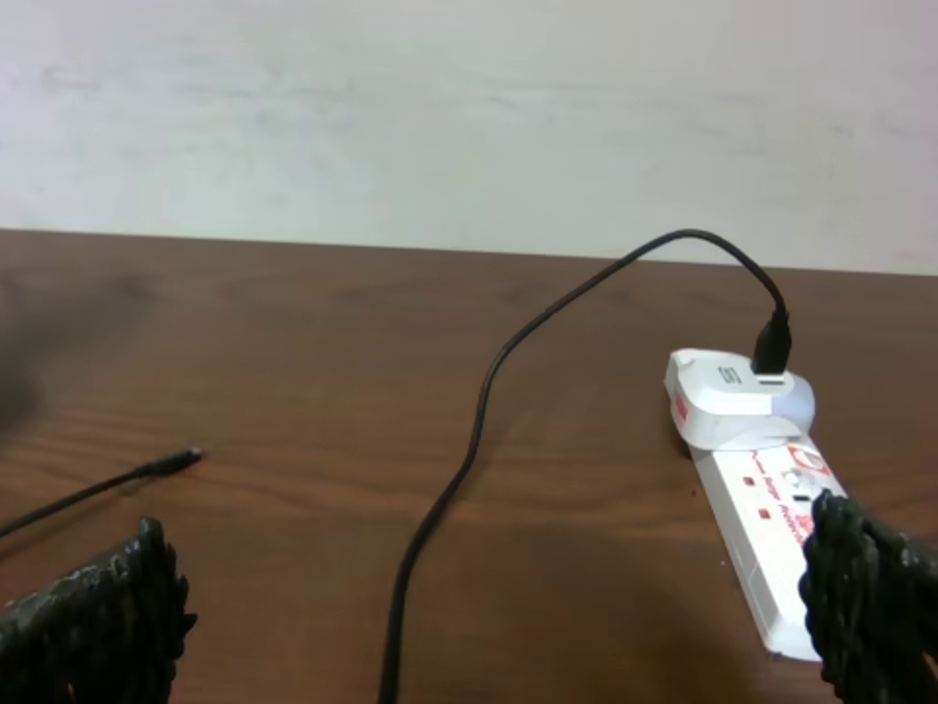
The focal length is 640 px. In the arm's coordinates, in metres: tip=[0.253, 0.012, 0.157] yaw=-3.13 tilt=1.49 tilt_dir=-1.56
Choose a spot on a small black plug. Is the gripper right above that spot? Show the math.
Small black plug: pixel (770, 352)
Spot straight below the gripper: below the image
Error right in the image ≈ 0.158 m
Error up in the image ≈ 0.228 m
Image right, in the arm's axes = (cos(yaw), sin(yaw)) = (cos(-3.13), sin(-3.13)) = (-1.000, -0.012)
Image up, in the arm's axes = (-sin(yaw), cos(yaw)) = (0.012, -1.000)
Move = error right × image right + error up × image up = 0.158 × (-1.000, -0.012) + 0.228 × (0.012, -1.000) = (-0.155, -0.230) m
Target = tip + move = (0.253, 0.012) + (-0.155, -0.230) = (0.098, -0.218) m
Length of the move = √((-0.155)² + (-0.230)²) = 0.277 m
Lined up (within 0.02 m)? 0.277 ≥ 0.02, so no
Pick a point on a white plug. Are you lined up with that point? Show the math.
White plug: pixel (741, 411)
Spot straight below the gripper: below the image
Error right in the image ≈ 0.138 m
Error up in the image ≈ 0.202 m
Image right, in the arm's axes = (cos(yaw), sin(yaw)) = (cos(-3.13), sin(-3.13)) = (-1.000, -0.012)
Image up, in the arm's axes = (-sin(yaw), cos(yaw)) = (0.012, -1.000)
Move = error right × image right + error up × image up = 0.138 × (-1.000, -0.012) + 0.202 × (0.012, -1.000) = (-0.136, -0.204) m
Target = tip + move = (0.253, 0.012) + (-0.136, -0.204) = (0.117, -0.192) m
Length of the move = √((-0.136)² + (-0.204)²) = 0.245 m
Lined up (within 0.02 m)? 0.245 ≥ 0.02, so no
